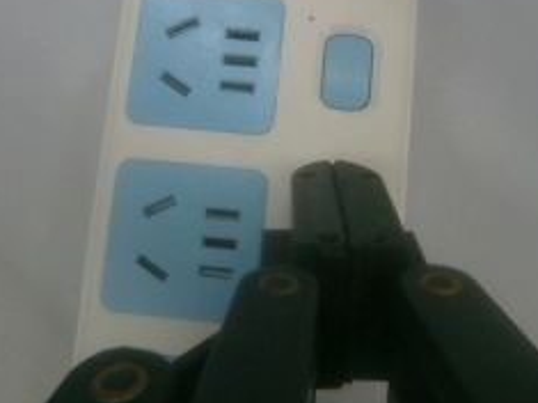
Imagine looking back at the camera from the far side of the scene. Would the blue switch at (346, 62) be on your left or right compared to the power strip at (262, 72)?
Left.

Is the list [the blue switch at (346, 62), the power strip at (262, 72)] already sorted by image x from smallest to largest, with x growing rightward?
No.

